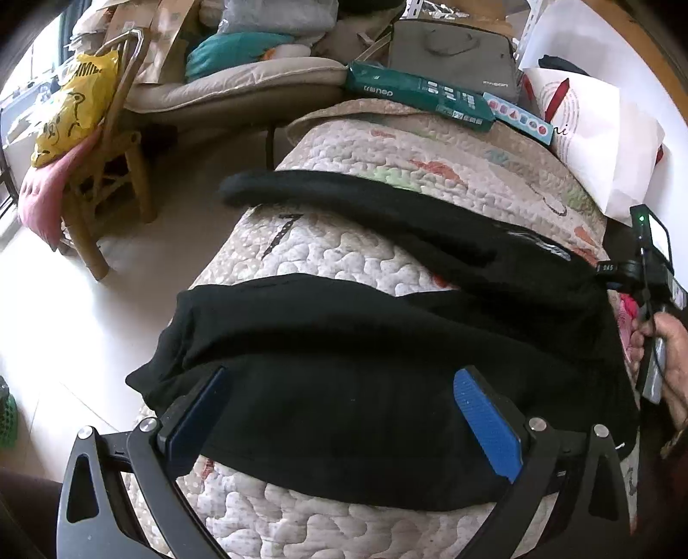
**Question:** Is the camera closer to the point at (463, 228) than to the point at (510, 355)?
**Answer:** No.

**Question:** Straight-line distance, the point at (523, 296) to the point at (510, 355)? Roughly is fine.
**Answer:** 5 cm.

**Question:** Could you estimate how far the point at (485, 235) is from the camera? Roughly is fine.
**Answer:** 24 cm.

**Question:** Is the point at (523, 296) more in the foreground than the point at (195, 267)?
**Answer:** Yes.

